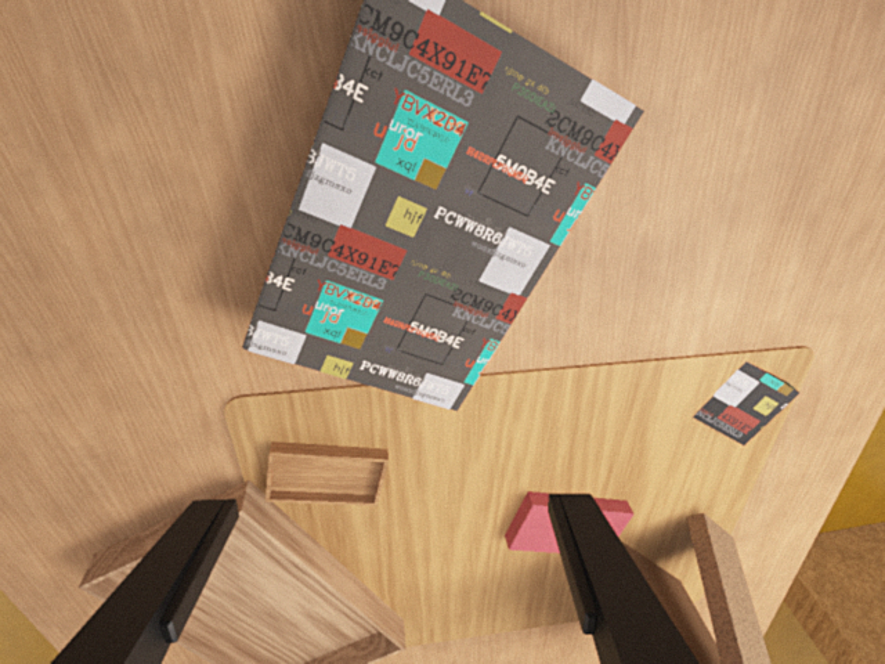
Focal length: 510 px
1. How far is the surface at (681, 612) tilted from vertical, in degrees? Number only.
0
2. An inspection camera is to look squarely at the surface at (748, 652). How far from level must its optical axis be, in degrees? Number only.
20
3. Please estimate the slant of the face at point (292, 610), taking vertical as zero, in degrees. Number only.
90
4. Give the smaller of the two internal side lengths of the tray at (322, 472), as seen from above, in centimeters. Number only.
4.3
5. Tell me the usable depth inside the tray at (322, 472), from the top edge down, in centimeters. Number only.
0.8
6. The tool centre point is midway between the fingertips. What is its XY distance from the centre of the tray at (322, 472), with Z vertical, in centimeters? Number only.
19.9
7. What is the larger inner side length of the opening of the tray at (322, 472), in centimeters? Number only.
7.5
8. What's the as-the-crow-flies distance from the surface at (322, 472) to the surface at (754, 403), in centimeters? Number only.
32.5
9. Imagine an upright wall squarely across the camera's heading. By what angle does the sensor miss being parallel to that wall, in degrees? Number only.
57
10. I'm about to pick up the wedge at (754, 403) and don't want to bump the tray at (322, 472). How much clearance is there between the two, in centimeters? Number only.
23.4
